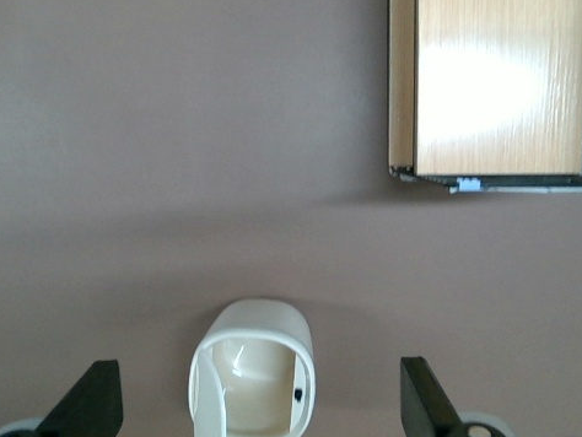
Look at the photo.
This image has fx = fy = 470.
At what distance from the camera does the spot at pixel x=345, y=124 appear? No need to be exact.
0.59 meters from the camera.
Which one's nearer, the spot at pixel x=257, y=107 or the spot at pixel x=456, y=103?
That would be the spot at pixel x=456, y=103.
The spot at pixel x=424, y=168 vs the spot at pixel x=152, y=215, which is nearer the lens?
The spot at pixel x=424, y=168 is nearer.
What depth does the camera see the spot at pixel x=208, y=264 at? No need to be exact.
Roughly 0.62 meters.
Compute the depth of the spot at pixel x=241, y=112 in camera coordinates. No need to be exact.
I'd estimate 0.59 meters.
